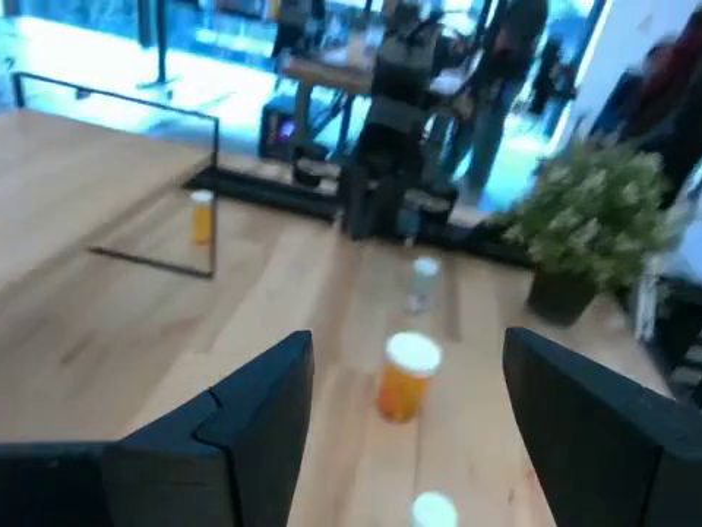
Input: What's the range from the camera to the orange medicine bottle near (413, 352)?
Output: 388mm
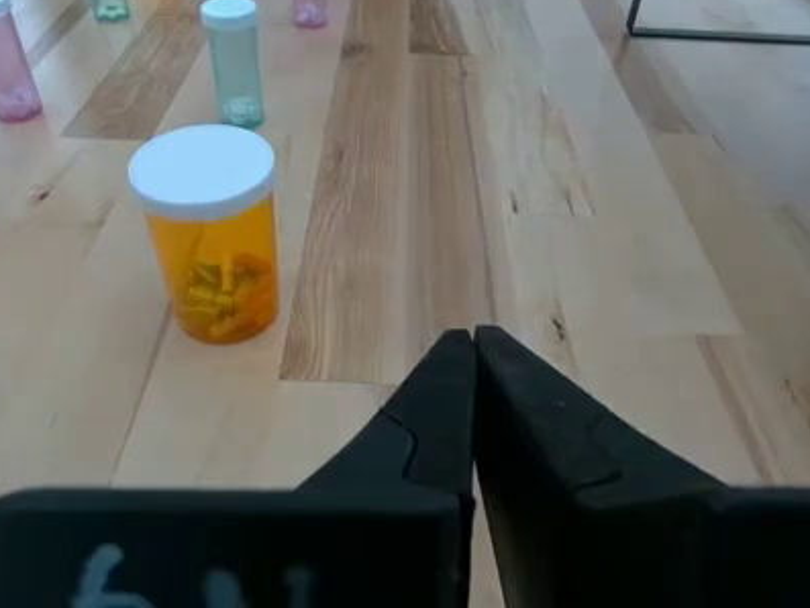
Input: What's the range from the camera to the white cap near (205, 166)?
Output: 207mm
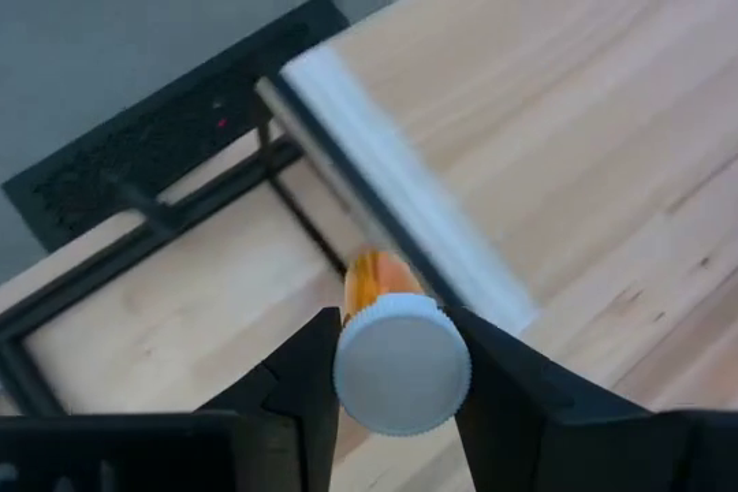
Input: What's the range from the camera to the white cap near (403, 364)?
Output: 83mm
